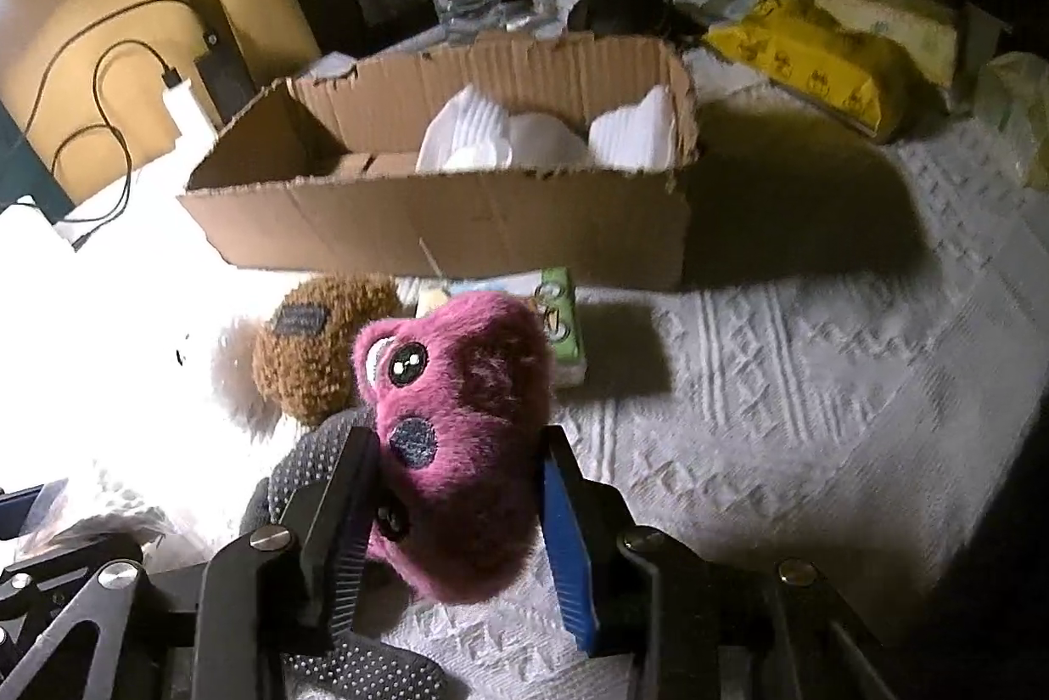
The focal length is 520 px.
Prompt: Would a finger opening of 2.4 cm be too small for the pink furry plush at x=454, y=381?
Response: yep

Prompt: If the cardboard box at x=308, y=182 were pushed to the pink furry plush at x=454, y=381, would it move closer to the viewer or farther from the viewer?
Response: closer

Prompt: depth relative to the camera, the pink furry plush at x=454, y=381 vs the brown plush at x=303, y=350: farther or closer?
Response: closer

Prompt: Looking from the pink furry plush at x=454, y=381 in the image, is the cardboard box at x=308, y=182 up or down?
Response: up

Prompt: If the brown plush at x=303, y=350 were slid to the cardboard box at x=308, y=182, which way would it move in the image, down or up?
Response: up

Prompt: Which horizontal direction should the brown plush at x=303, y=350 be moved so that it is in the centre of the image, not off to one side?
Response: right

